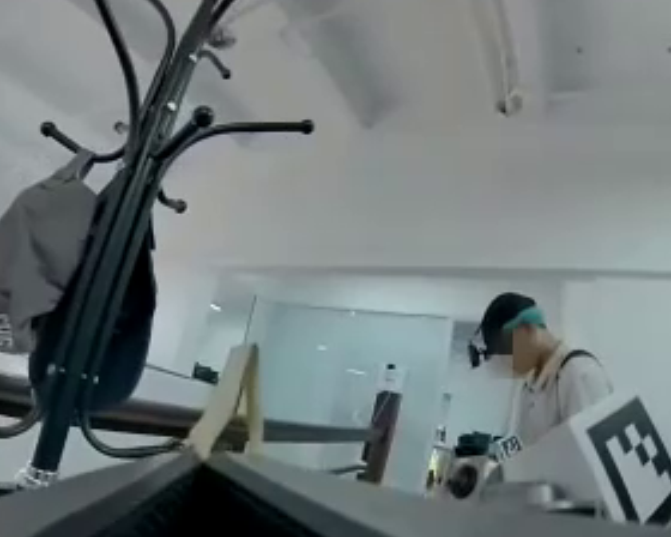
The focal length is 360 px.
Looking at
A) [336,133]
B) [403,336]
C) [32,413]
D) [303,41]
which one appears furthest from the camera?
[403,336]

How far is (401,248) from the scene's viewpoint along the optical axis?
9.177ft

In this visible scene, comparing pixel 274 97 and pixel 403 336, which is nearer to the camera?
pixel 274 97

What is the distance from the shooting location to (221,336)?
4362 mm

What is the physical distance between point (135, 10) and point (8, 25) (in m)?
1.322

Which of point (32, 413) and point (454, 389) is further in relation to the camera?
point (454, 389)

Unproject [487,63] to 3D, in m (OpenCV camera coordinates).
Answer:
(1.092, -1.332, 2.360)

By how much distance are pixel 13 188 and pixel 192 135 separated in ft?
18.535

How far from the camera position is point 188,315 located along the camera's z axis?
147.34 inches

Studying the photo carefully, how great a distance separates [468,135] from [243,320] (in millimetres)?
3268

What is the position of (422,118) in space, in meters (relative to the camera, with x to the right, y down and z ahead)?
(0.792, -1.256, 3.136)

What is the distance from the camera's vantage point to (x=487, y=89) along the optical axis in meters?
2.598

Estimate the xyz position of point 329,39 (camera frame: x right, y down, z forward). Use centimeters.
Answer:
(5.2, -166.9, 249.4)

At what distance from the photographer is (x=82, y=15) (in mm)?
2159

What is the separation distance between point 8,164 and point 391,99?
15.619 feet

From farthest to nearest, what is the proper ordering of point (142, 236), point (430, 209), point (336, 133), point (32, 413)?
point (336, 133), point (430, 209), point (142, 236), point (32, 413)

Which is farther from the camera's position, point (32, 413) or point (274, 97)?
point (274, 97)

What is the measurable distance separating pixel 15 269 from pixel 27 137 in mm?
4736

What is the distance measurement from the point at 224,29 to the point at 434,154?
1.864m

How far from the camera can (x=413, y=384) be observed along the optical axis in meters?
3.999

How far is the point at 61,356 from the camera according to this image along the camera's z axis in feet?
0.922

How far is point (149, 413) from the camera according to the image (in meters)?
0.711

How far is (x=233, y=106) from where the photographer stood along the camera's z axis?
321.4 cm
